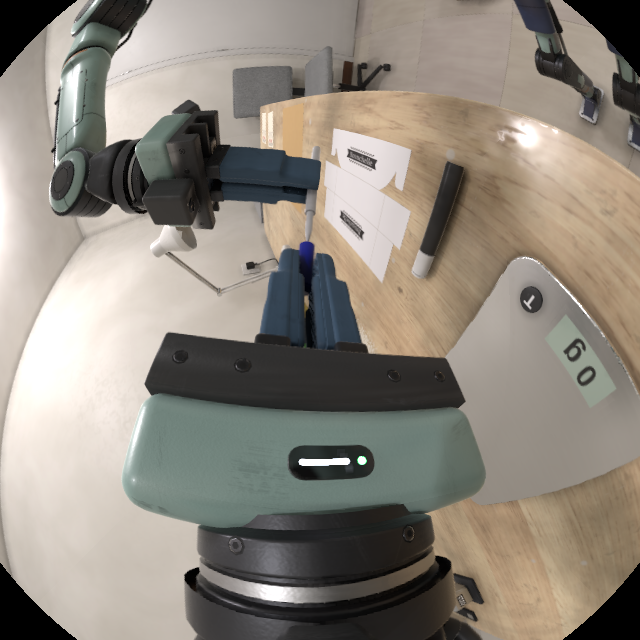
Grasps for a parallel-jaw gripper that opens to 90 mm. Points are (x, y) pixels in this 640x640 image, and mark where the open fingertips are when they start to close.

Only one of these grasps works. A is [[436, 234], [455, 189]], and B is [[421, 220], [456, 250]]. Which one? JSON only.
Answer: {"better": "B", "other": "too_narrow"}

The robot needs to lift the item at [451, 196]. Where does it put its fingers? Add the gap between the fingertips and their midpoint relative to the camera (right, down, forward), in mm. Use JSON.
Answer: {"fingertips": [[425, 215], [457, 239]], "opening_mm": 46, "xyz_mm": [114, -88, 197]}

